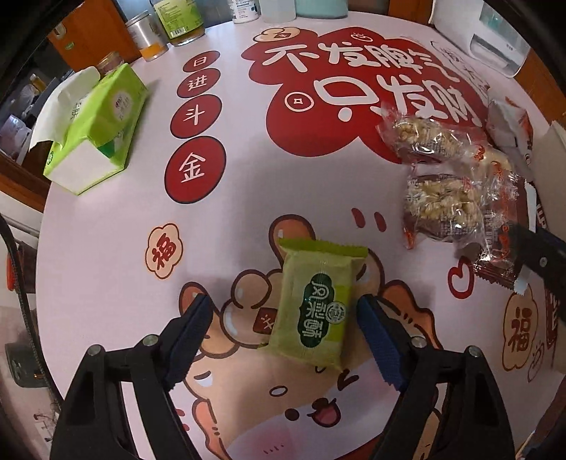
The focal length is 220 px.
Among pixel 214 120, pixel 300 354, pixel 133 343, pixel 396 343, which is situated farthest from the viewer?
pixel 214 120

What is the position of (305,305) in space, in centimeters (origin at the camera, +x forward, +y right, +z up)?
(10.5, 1.2, -3.3)

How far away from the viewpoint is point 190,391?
0.368ft

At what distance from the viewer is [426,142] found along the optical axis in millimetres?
112

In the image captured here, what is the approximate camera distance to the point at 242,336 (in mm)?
120

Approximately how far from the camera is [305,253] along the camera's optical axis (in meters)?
0.11

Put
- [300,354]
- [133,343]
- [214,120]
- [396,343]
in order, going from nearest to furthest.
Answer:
[396,343] → [300,354] → [133,343] → [214,120]

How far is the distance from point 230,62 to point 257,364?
30.7 cm

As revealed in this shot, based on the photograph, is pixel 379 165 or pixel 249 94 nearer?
pixel 379 165

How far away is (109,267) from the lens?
142 mm

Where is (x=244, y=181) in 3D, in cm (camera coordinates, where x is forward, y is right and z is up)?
(14.6, -2.6, 4.0)

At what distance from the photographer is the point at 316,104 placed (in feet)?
0.53

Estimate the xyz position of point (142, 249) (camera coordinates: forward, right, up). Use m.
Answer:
(0.142, -0.106, -0.007)

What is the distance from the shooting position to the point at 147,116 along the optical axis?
0.611ft

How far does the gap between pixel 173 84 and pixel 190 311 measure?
0.27 metres

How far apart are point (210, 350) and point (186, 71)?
0.32 metres

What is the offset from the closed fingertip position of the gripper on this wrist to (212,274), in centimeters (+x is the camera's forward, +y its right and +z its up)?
(0.1, -4.3, 1.3)

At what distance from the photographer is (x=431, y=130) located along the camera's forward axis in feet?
0.37

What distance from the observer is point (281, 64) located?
184 millimetres

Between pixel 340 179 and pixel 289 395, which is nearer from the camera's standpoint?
pixel 289 395

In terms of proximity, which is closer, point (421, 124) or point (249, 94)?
point (421, 124)

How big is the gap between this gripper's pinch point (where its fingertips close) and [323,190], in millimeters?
73

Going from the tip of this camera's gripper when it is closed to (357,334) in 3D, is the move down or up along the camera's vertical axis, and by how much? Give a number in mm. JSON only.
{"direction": "down", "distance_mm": 21}

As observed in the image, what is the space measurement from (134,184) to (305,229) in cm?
15.5

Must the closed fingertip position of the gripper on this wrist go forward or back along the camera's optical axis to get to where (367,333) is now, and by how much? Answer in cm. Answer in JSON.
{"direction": "back", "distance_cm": 3.4}

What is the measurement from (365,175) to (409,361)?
0.391 ft
